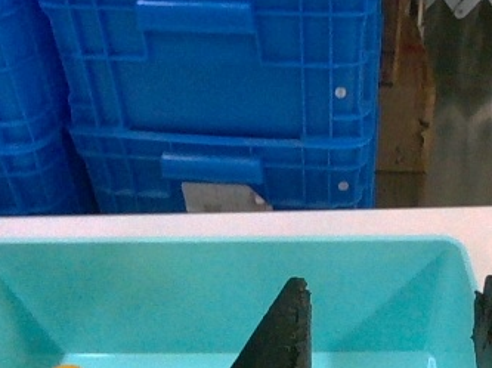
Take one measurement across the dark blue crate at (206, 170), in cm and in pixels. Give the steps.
Physical size ~ 30.5 cm
Edges: (89, 170), (373, 170)
Apparent size = 373 - 89 = 284 px
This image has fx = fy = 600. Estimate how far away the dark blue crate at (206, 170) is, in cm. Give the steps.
Distance = focal length * physical size / apparent size = 600 * 30.5 / 284 = 64.4 cm
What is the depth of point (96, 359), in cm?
41.5
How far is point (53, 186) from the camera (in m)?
0.620
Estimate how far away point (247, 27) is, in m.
0.523
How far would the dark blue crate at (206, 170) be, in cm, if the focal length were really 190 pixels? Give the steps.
Distance = focal length * physical size / apparent size = 190 * 30.5 / 284 = 20.4 cm
